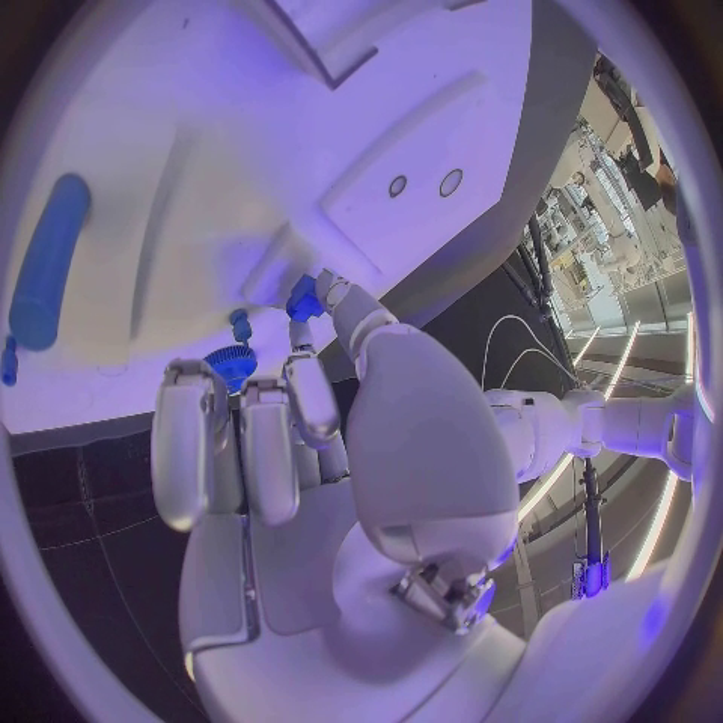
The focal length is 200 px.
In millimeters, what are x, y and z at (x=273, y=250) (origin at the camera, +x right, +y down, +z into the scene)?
(-48, -51, 105)

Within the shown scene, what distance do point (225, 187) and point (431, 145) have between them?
0.355 feet

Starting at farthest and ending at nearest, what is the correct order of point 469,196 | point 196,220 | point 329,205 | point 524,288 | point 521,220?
1. point 524,288
2. point 521,220
3. point 469,196
4. point 329,205
5. point 196,220

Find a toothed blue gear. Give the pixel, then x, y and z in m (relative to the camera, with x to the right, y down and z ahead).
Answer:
(231, 363), at (-0.109, 0.003, 0.158)

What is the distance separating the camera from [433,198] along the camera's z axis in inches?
4.98

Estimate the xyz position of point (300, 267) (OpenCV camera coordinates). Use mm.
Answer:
(-37, -49, 125)

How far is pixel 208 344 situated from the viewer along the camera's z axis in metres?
0.138

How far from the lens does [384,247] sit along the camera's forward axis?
0.508ft

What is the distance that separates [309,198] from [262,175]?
2.9cm

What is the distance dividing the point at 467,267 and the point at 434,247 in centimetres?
19.8

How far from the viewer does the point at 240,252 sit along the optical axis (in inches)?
3.76

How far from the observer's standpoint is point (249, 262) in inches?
4.15

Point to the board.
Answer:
(302, 166)

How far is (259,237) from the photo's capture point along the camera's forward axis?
0.314 feet

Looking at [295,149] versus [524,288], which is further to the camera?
[524,288]

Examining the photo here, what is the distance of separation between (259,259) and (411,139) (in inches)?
4.00

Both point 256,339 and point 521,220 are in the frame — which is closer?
point 256,339

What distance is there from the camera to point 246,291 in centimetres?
11.7

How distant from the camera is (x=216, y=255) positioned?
0.087m
